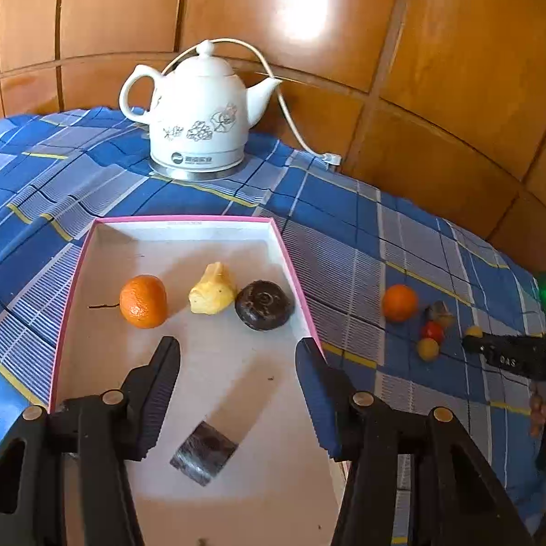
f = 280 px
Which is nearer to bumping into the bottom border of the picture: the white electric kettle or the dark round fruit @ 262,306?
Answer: the dark round fruit
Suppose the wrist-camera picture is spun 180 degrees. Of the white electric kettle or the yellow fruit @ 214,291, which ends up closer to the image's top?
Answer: the yellow fruit
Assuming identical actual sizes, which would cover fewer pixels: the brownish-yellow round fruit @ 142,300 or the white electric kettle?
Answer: the white electric kettle
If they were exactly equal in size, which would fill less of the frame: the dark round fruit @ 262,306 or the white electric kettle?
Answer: the white electric kettle
